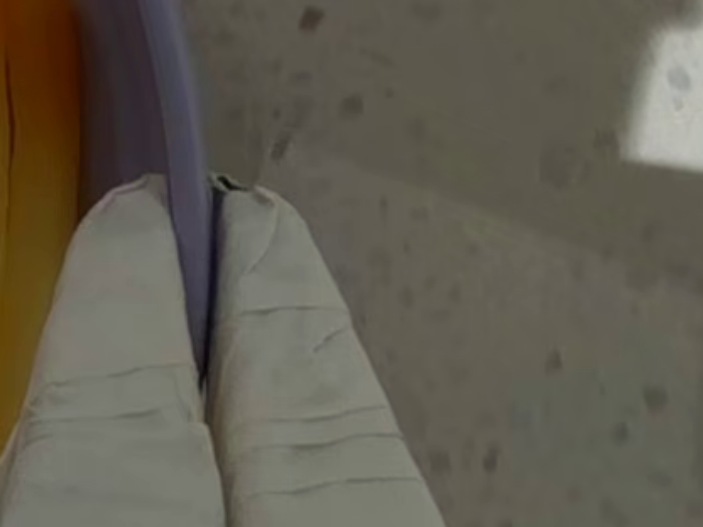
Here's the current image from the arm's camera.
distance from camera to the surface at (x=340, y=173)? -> Somewhere near 0.165m.
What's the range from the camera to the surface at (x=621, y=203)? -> Looks like 0.162m.
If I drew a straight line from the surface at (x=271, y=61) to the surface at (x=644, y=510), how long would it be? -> My estimate is 0.083m.
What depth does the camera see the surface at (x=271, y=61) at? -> Estimated at 0.164m.
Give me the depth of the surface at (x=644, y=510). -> 0.167m.
